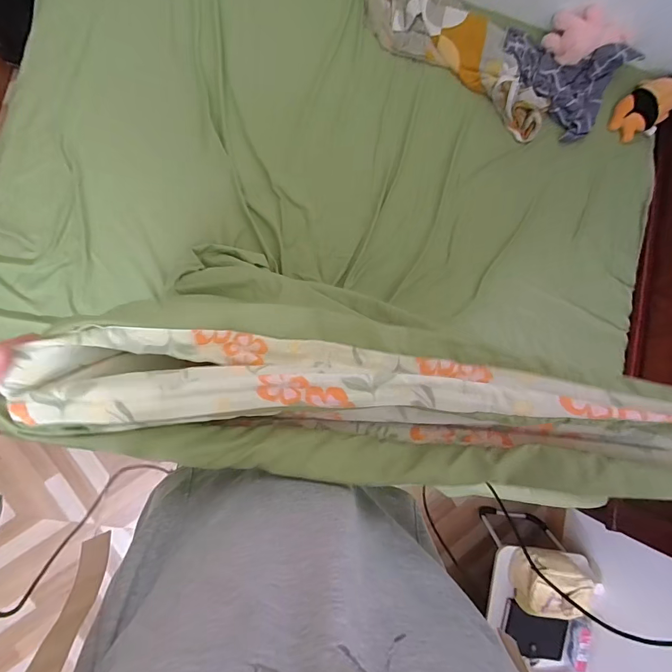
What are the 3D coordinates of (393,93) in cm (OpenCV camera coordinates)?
(17.8, -75.9, 120.0)

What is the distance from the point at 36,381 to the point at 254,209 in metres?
0.784

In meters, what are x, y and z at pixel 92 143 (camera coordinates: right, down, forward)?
(-0.621, -0.491, 0.980)

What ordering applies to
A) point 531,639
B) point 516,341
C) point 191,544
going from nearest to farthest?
1. point 191,544
2. point 516,341
3. point 531,639

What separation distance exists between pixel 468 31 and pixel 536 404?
1325mm

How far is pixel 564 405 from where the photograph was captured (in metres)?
0.370

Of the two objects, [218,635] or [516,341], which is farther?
[516,341]

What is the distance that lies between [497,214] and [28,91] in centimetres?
135.5

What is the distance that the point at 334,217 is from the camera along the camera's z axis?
111.4 cm

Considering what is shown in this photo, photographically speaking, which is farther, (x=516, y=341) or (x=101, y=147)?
(x=516, y=341)

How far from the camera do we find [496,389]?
1.241 ft

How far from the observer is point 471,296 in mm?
1269

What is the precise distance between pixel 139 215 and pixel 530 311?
124.4 centimetres

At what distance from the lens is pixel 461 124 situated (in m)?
1.240

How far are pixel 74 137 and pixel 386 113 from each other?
0.861 m

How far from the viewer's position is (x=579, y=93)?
52.20 inches

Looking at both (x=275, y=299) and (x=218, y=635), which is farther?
(x=275, y=299)

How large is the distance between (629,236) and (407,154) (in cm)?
91.2

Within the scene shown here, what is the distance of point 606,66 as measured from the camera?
4.267 feet

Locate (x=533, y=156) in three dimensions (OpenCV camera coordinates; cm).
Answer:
(68.6, -62.3, 133.2)

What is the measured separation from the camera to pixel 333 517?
0.345 m

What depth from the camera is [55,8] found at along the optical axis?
39.01 inches

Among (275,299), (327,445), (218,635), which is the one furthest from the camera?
(275,299)
